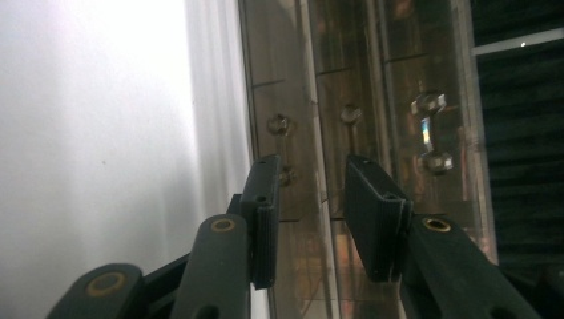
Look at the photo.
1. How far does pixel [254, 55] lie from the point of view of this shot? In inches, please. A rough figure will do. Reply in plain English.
Pixel [254, 55] lies at roughly 6in from the camera.
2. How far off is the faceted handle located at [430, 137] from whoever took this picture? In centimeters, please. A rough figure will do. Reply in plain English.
Relative to the camera, the faceted handle located at [430, 137] sits at a depth of 13cm.
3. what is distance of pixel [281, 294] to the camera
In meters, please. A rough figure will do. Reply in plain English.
The z-distance from the camera to pixel [281, 294] is 0.15m.
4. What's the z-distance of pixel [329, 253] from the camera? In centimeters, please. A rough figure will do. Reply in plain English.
Pixel [329, 253] lies at roughly 14cm from the camera.
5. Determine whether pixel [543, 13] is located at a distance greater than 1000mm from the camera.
Yep
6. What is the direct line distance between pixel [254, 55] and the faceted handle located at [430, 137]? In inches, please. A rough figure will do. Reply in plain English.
The 3D distance between pixel [254, 55] and the faceted handle located at [430, 137] comes to 4in.
